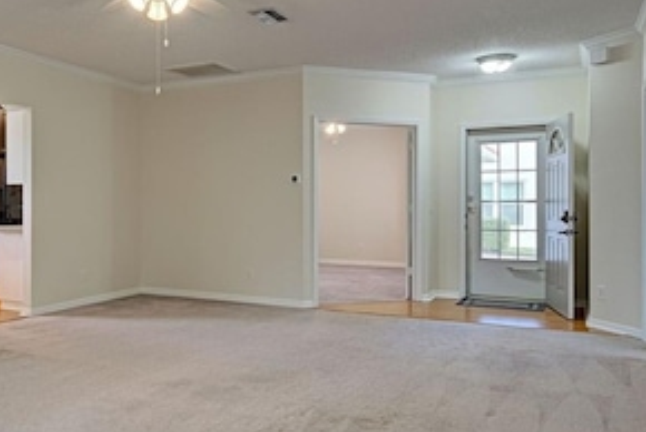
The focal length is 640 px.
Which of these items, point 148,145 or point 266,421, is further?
point 148,145

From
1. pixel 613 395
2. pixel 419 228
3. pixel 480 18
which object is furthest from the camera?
pixel 419 228

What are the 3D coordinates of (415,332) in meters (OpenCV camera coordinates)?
(0.77, 1.03, 5.78)

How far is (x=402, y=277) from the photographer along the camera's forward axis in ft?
32.4

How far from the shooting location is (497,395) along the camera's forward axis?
3.96 m

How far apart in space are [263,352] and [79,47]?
3.37 metres

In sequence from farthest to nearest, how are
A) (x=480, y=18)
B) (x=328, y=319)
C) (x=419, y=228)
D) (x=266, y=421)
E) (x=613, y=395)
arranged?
(x=419, y=228) > (x=328, y=319) > (x=480, y=18) > (x=613, y=395) > (x=266, y=421)

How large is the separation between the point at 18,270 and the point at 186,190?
2.15 m

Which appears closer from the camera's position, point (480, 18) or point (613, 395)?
point (613, 395)

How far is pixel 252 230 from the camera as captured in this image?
728 centimetres

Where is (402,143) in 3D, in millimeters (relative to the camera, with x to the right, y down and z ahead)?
(1281, -1247, 11275)

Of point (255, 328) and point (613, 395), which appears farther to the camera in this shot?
point (255, 328)

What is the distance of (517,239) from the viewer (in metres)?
7.61

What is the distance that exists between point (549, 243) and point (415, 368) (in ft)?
11.0

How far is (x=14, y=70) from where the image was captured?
19.3 feet

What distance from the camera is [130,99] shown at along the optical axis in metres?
7.66

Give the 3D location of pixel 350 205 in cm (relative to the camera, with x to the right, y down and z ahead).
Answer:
(42, -18, 1154)

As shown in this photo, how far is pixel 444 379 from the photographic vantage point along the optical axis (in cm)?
428

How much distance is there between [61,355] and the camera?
4.61 meters

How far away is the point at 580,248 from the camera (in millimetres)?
7244

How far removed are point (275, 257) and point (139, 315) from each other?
166cm

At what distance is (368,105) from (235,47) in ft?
6.21

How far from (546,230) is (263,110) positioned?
3.37 meters
